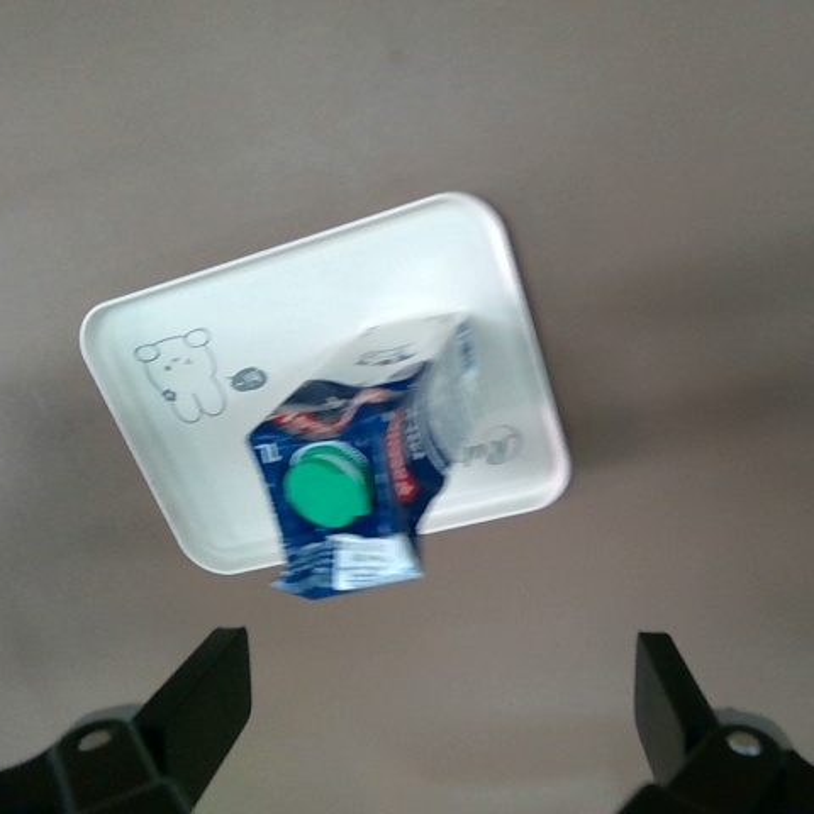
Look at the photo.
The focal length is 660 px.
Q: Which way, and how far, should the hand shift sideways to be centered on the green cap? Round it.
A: left 5 centimeters
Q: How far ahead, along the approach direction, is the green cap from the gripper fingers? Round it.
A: 9 centimeters
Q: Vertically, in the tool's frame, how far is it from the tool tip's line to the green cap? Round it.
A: up 2 centimeters
